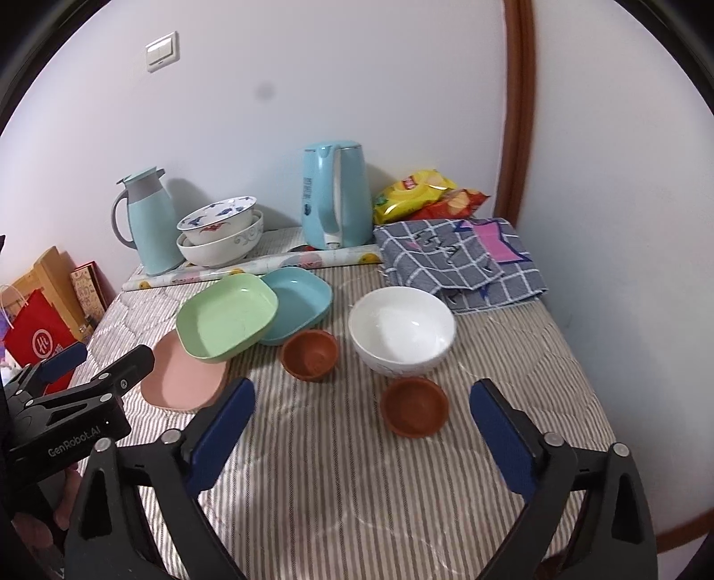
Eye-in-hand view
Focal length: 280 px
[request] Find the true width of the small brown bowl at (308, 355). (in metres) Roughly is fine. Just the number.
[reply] 0.07
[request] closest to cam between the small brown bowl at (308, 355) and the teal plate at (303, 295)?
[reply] small brown bowl
